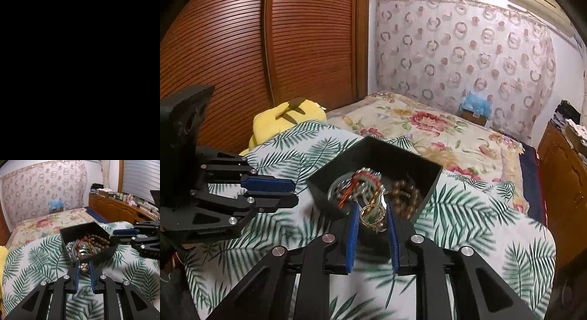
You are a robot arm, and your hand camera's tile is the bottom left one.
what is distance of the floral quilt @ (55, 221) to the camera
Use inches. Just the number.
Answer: 40.1
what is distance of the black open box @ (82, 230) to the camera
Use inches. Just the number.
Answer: 10.1
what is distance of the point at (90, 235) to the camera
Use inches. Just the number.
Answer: 10.5
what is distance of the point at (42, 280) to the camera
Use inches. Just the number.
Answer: 6.3
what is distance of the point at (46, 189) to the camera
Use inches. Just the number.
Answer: 56.1
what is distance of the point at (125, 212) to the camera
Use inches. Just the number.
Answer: 45.1
